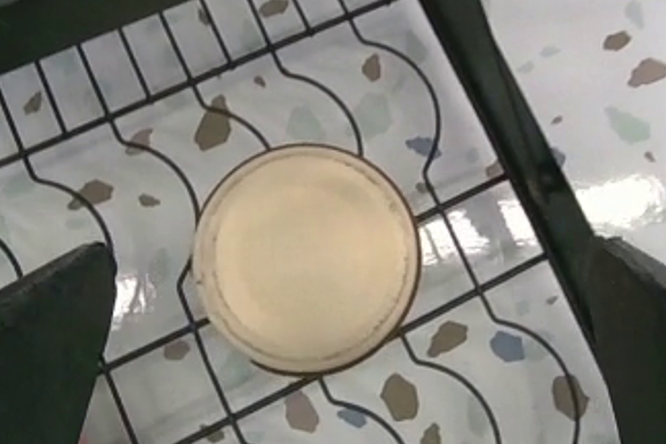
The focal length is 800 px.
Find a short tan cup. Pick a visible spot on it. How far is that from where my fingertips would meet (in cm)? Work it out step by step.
Where the fingertips would meet: pixel (353, 256), depth ~ 14.8 cm
Short tan cup: pixel (305, 257), depth ~ 22.8 cm
Forward = object depth - fingertip depth = 22.8 - 14.8 = 8.0 cm
Right of the fingertips ~ -1.8 cm
Down from the fingertips ~ 1.4 cm
Total distance = sqrt(forward**2 + right**2 + down**2) = sqrt(8.0**2 + (-1.8)**2 + 1.4**2) = 8.3 cm
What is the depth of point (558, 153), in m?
0.36
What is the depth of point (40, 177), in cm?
33.3
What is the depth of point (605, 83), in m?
0.37
